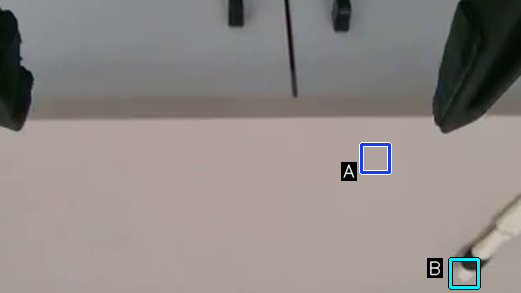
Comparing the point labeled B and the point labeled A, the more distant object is the point labeled B.
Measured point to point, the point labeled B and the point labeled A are 22 centimetres apart.
